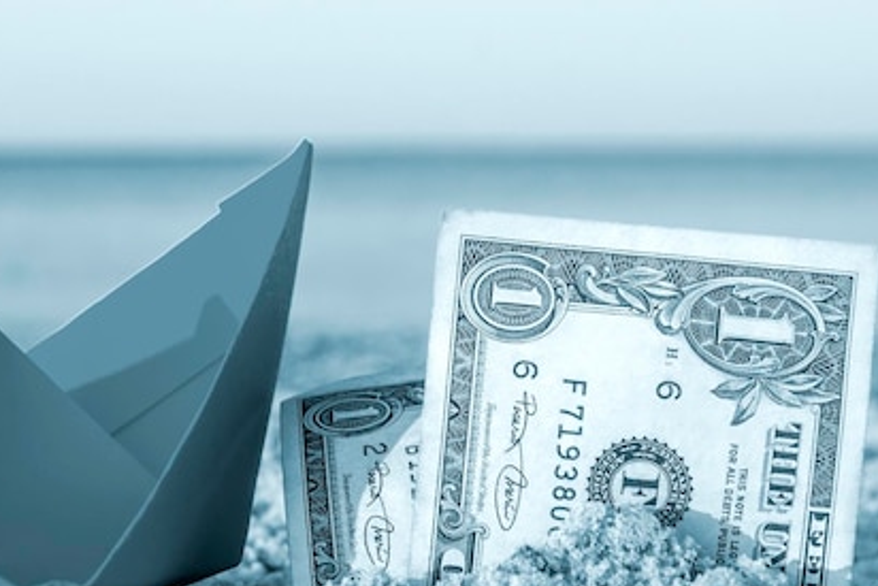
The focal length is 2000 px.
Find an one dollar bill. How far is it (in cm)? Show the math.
Pixel: (646, 393)
Edges: (429, 380), (864, 401)
Apparent span = √((864 - 429)² + (401 - 380)²) = 436 px
Physical span ≈ 6.6 cm
Depth = focal length · physical span / apparent span = 2000 · 6.6 / 436 = 30.3 cm
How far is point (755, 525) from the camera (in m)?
0.301
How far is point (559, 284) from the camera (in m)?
0.305
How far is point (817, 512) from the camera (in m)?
0.302
